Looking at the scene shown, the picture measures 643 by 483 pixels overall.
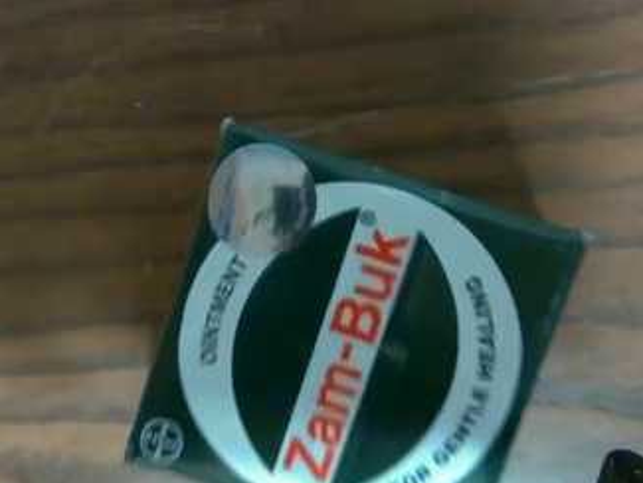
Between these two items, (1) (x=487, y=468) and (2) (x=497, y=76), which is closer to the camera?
(1) (x=487, y=468)

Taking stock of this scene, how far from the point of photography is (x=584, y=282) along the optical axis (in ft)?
0.44

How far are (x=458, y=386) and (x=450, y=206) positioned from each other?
0.097 ft

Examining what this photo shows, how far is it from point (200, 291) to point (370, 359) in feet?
0.10

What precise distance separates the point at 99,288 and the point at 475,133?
0.09 metres

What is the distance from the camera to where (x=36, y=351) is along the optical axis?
0.450 feet

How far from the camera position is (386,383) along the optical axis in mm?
106

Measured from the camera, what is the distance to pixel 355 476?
0.355ft

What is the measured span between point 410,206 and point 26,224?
0.08 meters

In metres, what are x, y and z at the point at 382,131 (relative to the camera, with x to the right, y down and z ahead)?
(0.012, -0.022, 0.132)

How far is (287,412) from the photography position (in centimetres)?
10.7

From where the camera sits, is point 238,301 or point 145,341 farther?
point 145,341

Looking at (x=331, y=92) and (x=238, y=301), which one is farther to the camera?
(x=331, y=92)

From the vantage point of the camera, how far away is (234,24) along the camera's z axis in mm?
130

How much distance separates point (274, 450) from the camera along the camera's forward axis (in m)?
0.11

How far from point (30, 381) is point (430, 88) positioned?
10.6 cm

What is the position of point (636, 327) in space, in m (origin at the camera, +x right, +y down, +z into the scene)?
(0.064, 0.018, 0.135)

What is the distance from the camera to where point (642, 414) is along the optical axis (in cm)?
13.7

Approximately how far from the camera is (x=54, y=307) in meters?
0.14

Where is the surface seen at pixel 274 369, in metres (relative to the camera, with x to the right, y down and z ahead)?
(-0.008, 0.021, 0.106)

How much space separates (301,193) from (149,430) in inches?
1.92
